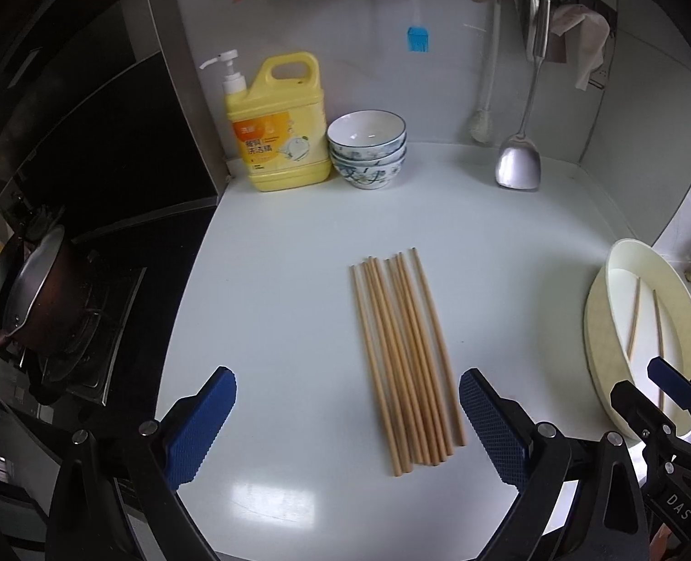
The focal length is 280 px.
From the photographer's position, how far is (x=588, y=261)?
1.054ft

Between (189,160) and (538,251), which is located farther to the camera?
(189,160)

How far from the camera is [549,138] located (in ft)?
1.301

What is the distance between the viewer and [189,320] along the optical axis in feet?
1.036

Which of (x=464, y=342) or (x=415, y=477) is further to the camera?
(x=464, y=342)

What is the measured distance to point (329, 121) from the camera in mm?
421

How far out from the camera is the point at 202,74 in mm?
325

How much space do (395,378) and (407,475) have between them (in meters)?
0.097

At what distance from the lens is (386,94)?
381 mm

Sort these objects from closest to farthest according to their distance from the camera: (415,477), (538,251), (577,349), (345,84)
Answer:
(415,477)
(577,349)
(538,251)
(345,84)

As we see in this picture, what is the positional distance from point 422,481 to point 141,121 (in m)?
0.597

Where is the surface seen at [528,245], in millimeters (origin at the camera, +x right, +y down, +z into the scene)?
(269, -54, 346)

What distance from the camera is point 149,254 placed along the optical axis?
399 mm

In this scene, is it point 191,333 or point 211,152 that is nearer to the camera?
point 191,333

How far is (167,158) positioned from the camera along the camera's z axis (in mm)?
370

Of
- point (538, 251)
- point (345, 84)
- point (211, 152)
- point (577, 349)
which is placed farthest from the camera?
point (211, 152)

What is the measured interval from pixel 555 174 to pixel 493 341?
45.7 centimetres

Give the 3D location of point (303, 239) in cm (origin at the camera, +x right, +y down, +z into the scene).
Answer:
(-5.7, -5.6, 37.6)

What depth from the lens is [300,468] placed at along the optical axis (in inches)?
8.40

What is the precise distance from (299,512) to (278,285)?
10.01 inches

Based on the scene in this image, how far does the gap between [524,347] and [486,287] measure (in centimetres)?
8.8

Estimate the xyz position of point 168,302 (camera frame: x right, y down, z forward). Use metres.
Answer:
(-0.250, 0.028, 0.336)

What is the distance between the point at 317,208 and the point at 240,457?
1.141ft
